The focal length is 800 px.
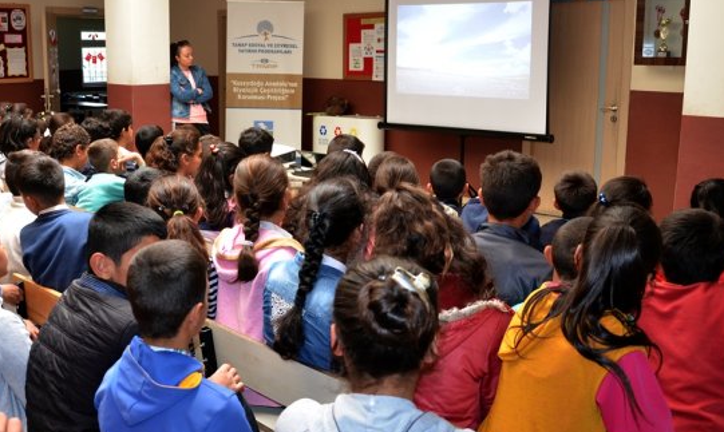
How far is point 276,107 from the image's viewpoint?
338 inches

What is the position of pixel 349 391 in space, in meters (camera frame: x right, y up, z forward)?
(-0.02, -0.35, 1.58)

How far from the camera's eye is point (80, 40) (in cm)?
1101

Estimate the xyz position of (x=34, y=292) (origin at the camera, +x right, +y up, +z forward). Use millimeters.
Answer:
(-1135, -264, 2690)

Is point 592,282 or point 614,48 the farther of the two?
point 614,48

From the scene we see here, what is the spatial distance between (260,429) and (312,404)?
1.00m

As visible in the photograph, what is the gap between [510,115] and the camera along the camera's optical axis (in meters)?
7.05

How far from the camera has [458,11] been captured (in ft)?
23.8

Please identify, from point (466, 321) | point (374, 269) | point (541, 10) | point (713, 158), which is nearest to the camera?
point (374, 269)

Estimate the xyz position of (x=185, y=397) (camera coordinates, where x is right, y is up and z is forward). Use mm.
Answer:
(-362, -373, 1609)

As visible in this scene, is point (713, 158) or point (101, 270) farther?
point (713, 158)

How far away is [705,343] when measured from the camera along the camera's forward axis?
6.97 ft

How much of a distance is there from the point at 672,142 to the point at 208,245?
4.74 metres

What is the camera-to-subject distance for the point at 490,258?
2690 mm

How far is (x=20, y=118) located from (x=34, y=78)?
5.31 metres

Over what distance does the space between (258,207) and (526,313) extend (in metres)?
1.24

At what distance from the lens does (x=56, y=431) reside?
2015mm

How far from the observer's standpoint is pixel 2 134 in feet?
16.0

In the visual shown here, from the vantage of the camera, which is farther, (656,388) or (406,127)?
(406,127)

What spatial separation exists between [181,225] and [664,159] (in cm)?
515

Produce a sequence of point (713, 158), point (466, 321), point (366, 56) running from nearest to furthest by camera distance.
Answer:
point (466, 321), point (713, 158), point (366, 56)

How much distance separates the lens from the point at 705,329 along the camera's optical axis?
212cm

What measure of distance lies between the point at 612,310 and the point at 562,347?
5.1 inches
